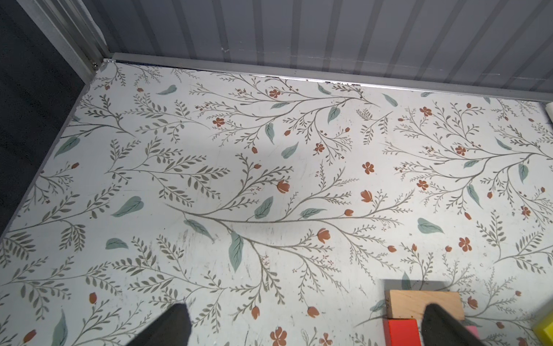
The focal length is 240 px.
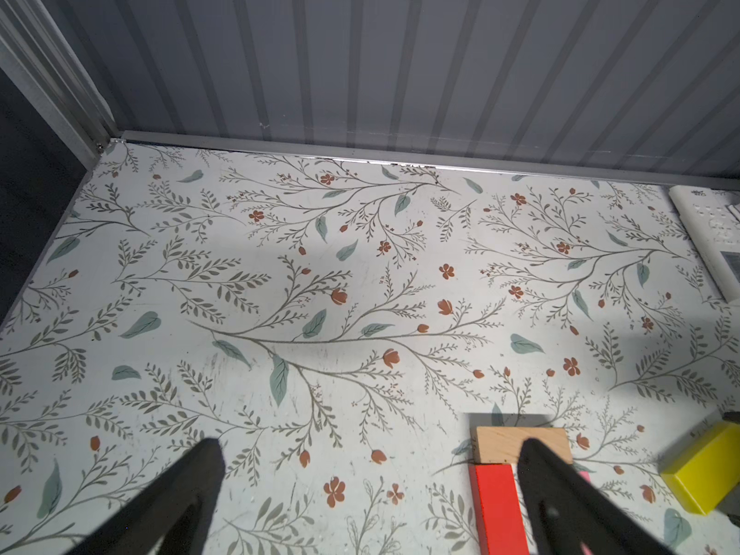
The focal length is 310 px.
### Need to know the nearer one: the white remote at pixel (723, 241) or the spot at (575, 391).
the spot at (575, 391)

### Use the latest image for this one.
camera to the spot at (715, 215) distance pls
around 15.1 inches

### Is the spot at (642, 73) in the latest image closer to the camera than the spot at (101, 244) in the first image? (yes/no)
no

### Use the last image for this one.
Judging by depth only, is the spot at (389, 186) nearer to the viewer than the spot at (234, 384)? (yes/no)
no

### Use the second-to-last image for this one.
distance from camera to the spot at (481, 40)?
around 13.9 inches

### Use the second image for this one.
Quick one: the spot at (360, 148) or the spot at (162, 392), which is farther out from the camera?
the spot at (360, 148)

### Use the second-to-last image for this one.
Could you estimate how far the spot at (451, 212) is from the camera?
around 11.3 inches

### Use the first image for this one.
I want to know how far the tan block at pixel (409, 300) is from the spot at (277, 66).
around 15.0 inches

